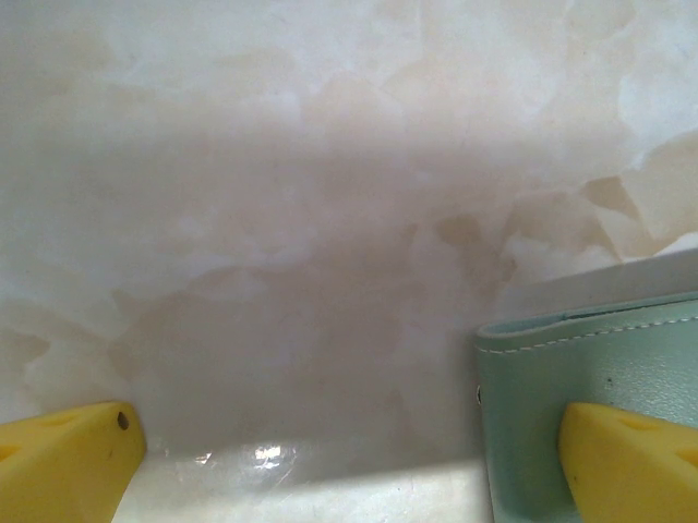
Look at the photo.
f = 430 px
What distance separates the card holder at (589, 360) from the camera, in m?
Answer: That's 0.09 m.
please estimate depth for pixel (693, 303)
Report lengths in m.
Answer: 0.09 m or so.
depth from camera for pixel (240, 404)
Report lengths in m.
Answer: Approximately 0.09 m.
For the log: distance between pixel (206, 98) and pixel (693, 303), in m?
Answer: It's about 0.11 m.
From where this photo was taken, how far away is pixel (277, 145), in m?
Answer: Close to 0.09 m.
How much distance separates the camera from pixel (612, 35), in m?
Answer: Estimated at 0.09 m.
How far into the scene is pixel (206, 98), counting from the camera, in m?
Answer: About 0.09 m.
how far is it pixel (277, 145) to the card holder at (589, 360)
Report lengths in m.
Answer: Estimated: 0.08 m.
